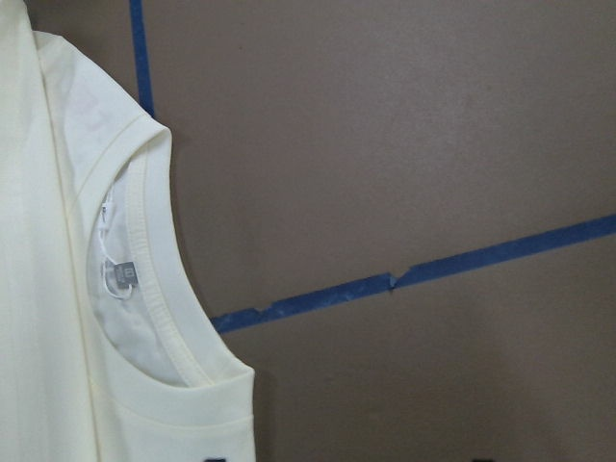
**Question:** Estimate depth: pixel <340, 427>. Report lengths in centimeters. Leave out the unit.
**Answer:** 22.4

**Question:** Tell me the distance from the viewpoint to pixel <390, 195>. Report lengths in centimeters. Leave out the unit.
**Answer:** 26.0

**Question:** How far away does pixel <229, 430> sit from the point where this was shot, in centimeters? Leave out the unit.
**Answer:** 23.1

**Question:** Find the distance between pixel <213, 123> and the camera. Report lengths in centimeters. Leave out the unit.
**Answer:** 29.7

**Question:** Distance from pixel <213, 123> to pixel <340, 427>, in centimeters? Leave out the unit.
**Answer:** 20.2

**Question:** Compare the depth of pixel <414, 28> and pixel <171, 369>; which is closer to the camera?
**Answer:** pixel <171, 369>

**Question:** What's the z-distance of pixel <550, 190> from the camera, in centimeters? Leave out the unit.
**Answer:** 24.5

